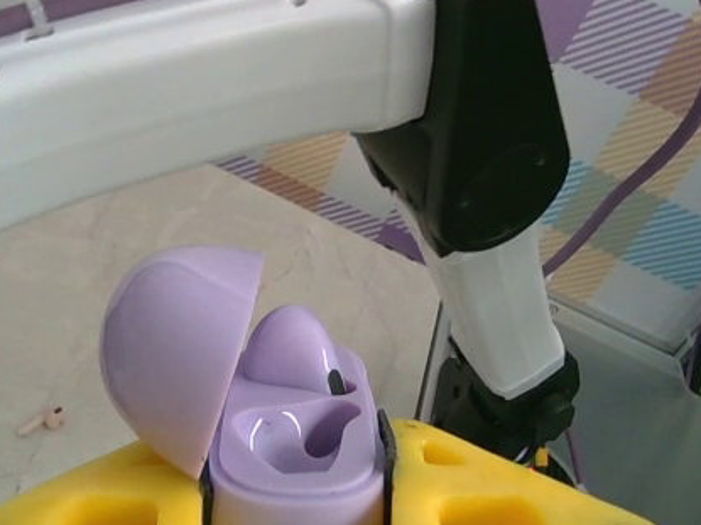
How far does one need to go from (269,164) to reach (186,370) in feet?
2.609

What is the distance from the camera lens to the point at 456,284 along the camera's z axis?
13.47 inches

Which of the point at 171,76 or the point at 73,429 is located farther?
the point at 73,429

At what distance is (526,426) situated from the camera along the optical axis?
485 mm

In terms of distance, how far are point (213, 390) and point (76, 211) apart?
61.5 cm

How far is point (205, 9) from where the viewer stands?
0.629ft

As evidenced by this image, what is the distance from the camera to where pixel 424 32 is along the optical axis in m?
0.210

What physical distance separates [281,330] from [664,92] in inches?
28.11

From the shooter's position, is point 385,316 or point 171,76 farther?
point 385,316

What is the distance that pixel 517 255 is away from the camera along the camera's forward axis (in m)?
0.340

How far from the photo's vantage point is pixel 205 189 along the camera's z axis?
73.1cm

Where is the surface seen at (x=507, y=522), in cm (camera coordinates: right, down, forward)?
(1.6, 2.6, 7.0)

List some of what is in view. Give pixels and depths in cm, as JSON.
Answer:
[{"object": "open case", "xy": [277, 439], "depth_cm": 7.9}]

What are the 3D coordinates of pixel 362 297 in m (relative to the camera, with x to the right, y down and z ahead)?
(0.011, 0.036, 0.690)

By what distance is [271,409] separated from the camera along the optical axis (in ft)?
0.262

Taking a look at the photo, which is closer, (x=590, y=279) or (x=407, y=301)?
(x=407, y=301)

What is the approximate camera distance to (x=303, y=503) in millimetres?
67

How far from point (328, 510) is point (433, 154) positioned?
190 millimetres
